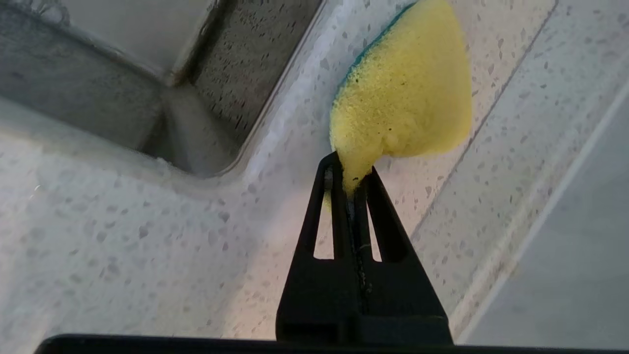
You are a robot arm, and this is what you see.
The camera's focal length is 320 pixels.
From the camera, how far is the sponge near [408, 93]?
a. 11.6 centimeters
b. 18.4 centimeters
a. 11.6 centimeters
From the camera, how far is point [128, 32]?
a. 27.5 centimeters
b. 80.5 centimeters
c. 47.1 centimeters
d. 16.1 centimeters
a. 27.5 centimeters
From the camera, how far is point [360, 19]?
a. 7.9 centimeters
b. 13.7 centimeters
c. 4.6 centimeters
b. 13.7 centimeters
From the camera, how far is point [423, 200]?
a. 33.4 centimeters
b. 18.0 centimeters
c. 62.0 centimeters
b. 18.0 centimeters
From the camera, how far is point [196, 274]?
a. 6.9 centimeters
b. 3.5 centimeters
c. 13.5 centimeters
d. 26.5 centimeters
c. 13.5 centimeters
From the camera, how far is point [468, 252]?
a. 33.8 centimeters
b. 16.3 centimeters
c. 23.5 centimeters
b. 16.3 centimeters
